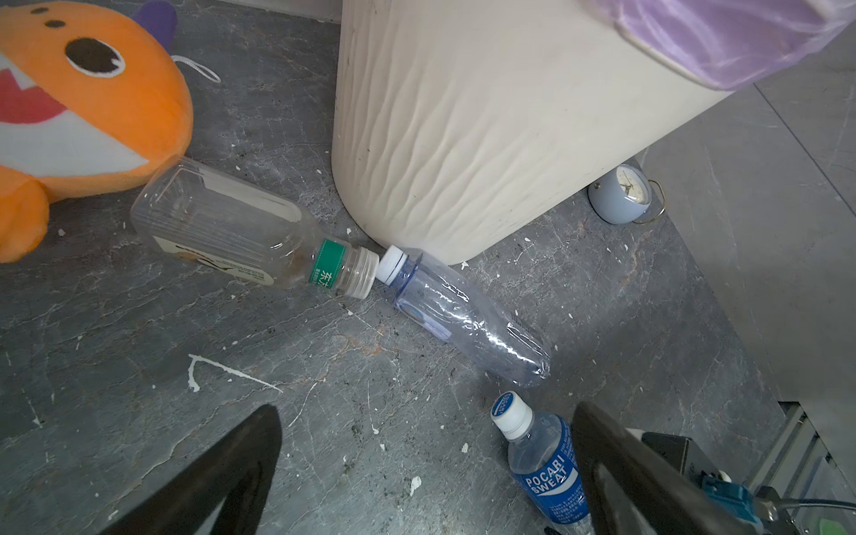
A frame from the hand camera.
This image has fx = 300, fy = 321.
Input: If this photo were rotated 90 degrees counterclockwise, would the green-banded bottle at pixel (221,226) be below or above the bluish bottle at pixel (462,319)?
Output: below
Input: Suppose a toss meant for the shark plush hit the green-banded bottle at pixel (221,226) instead. Did it go wide to the left or right of the target, as seen by the camera?
Output: right
Input: If the robot kept only the right half of the image, would the shark plush still be visible?
Output: no
Input: If y coordinates were measured upward from the bottom edge of the photo, which of the shark plush or the green-banded bottle at pixel (221,226) would have the smaller y?
Output: the green-banded bottle
